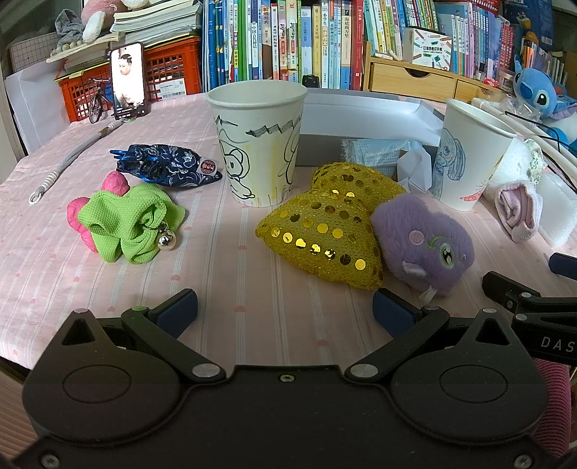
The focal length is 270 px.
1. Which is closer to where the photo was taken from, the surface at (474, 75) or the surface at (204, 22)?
the surface at (204, 22)
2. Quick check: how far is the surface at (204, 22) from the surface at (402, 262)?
around 583 millimeters
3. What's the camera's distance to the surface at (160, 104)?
around 482 millimeters
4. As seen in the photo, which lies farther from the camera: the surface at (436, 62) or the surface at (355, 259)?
the surface at (436, 62)
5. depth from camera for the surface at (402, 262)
around 137 millimeters
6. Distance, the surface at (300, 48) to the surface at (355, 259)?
around 567 millimeters
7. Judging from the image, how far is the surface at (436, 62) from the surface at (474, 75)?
around 138 millimeters
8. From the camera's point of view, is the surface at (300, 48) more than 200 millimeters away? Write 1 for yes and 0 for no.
1
